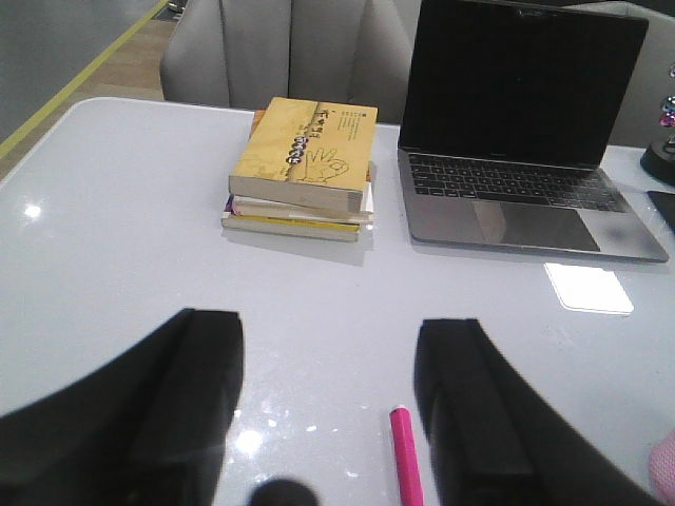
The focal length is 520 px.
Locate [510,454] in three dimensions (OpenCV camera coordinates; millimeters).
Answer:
(24, 32, 73)

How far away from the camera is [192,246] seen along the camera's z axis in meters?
0.55

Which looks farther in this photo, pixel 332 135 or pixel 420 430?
pixel 332 135

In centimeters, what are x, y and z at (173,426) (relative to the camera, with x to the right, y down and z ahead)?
(-2.5, 3.0, 7.9)

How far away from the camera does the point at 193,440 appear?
76 millimetres

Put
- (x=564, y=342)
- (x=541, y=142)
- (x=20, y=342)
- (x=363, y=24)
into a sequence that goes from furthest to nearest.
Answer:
1. (x=363, y=24)
2. (x=541, y=142)
3. (x=564, y=342)
4. (x=20, y=342)

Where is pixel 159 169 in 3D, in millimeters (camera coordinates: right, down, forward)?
(-226, -76, 656)

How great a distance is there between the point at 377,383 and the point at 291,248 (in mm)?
186

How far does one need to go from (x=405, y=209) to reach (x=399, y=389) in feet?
0.84

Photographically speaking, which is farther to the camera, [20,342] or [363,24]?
[363,24]

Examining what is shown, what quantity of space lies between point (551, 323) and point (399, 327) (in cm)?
15.5

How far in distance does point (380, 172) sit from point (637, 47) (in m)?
0.37

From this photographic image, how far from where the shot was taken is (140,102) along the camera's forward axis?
79.3 cm

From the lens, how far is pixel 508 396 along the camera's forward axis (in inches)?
3.39

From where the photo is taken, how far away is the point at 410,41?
100.4 centimetres

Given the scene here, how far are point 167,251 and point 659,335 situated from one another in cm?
50.1

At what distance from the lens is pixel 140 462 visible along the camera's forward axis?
7.2 cm

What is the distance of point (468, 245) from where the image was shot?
1.943 feet

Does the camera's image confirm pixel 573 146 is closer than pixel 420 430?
No

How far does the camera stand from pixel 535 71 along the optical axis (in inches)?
27.48

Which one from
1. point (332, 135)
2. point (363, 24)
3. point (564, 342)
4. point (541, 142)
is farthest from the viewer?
point (363, 24)

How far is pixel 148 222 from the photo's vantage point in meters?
0.57

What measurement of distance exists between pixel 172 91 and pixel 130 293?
1.809ft
